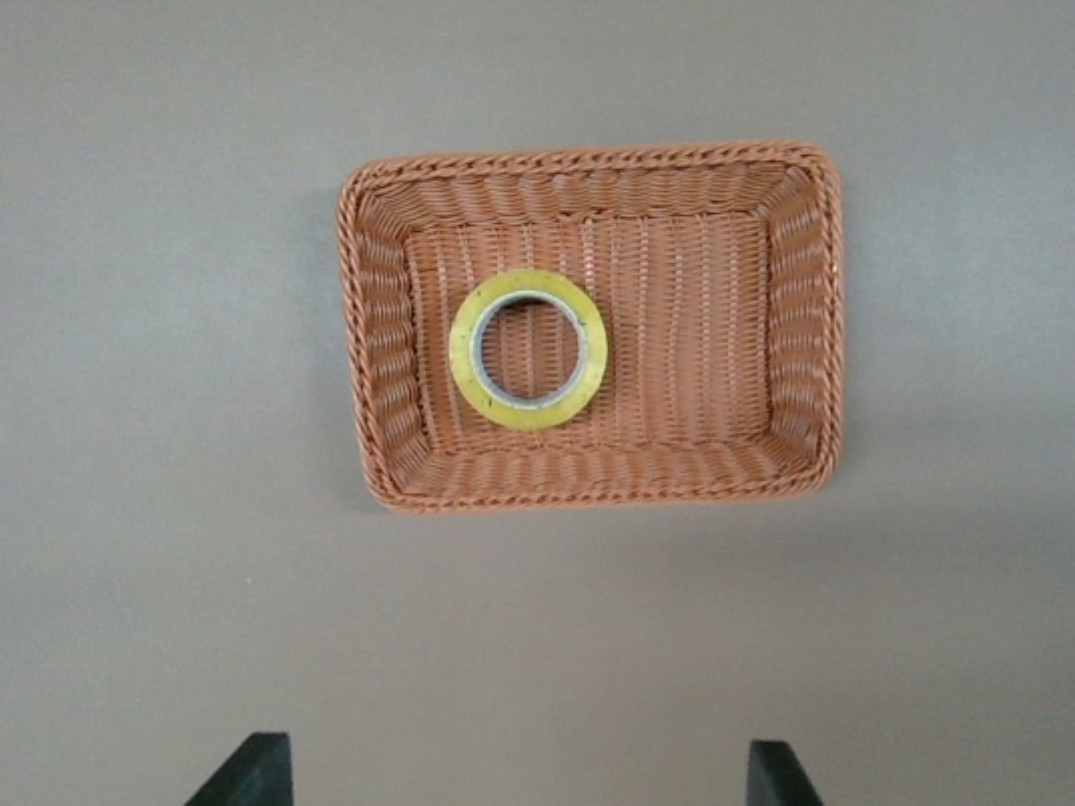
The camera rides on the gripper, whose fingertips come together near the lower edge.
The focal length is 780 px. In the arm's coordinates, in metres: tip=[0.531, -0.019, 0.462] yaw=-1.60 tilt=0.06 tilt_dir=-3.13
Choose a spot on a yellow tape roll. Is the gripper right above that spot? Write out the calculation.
Yellow tape roll: pixel (508, 289)
Where the gripper would land: (554, 494)
Error right in the image ≈ -0.028 m
Error up in the image ≈ 0.146 m
Image right, in the arm's axes = (cos(yaw), sin(yaw)) = (cos(-1.60), sin(-1.60)) = (-0.029, -1.000)
Image up, in the arm's axes = (-sin(yaw), cos(yaw)) = (1.000, -0.029)
Move = error right × image right + error up × image up = -0.028 × (-0.029, -1.000) + 0.146 × (1.000, -0.029) = (0.147, 0.024) m
Goal = tip + move = (0.531, -0.019) + (0.147, 0.024) = (0.678, 0.005) m
Distance to move = √(0.147² + 0.024²) = 0.149 m
Lined up (within 0.02 m)? 0.149 ≥ 0.02, so no
